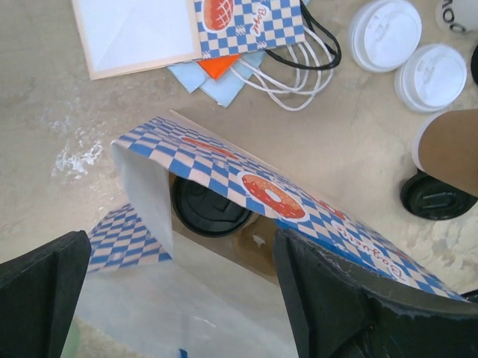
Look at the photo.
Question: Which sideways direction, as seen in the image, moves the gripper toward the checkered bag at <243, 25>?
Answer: right

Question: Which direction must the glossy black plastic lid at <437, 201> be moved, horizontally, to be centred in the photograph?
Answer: left

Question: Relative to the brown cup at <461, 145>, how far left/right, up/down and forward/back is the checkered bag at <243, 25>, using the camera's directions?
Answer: 0.155 m left; 0.163 m up; 0.140 m forward

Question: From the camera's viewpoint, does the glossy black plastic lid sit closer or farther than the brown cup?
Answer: farther

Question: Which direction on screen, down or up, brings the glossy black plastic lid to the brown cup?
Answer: up

